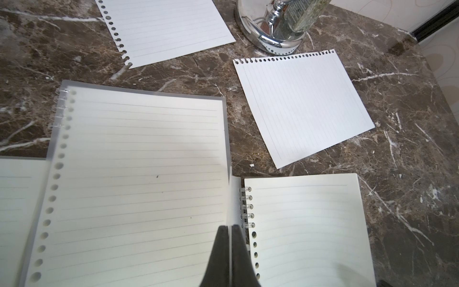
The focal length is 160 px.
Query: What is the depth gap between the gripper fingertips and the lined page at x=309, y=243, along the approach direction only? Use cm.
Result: 6.9 cm.
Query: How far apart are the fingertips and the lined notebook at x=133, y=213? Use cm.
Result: 12.0 cm.
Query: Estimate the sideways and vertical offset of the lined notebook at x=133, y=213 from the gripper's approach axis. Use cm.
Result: Left: 9.7 cm, then down: 4.7 cm.
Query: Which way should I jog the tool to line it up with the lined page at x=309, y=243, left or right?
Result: Right.
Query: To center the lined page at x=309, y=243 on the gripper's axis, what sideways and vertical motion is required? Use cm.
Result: Right: 10.7 cm, then down: 11.6 cm.
